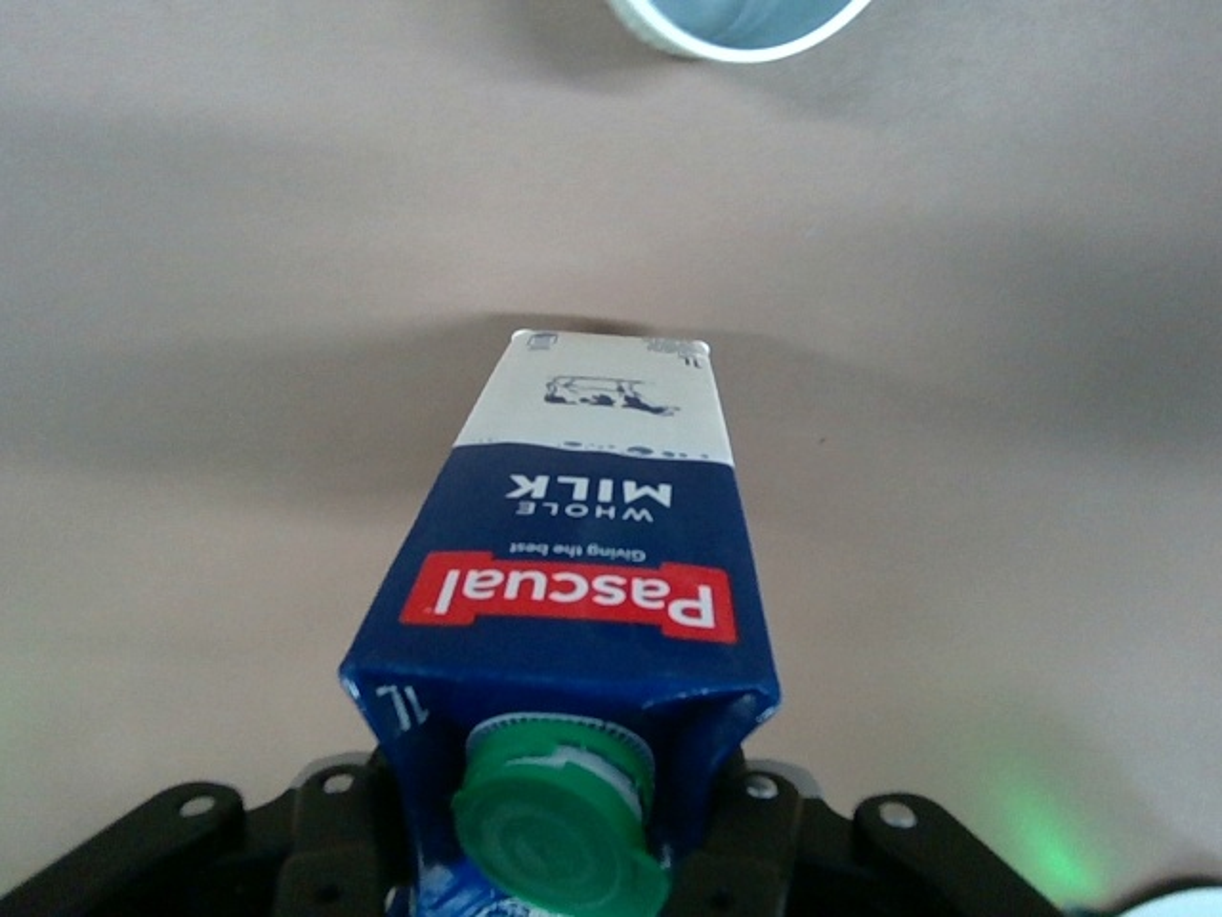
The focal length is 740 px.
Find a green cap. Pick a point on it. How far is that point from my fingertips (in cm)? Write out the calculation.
Where the fingertips would meet: at (570, 746), depth ≈ 16.4 cm
Green cap: at (554, 801), depth ≈ 10.7 cm
Forward = object depth − fingertip depth = 10.7 − 16.4 = -5.7 cm
Right of the fingertips ≈ 0.1 cm
Down from the fingertips ≈ -1.4 cm
Distance = √(forward² + right² + down²) = √((-5.7)² + 0.1² + (-1.4)²) = 5.9 cm
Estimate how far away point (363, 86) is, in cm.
27.8
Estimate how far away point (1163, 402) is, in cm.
36.0
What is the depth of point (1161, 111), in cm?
29.8
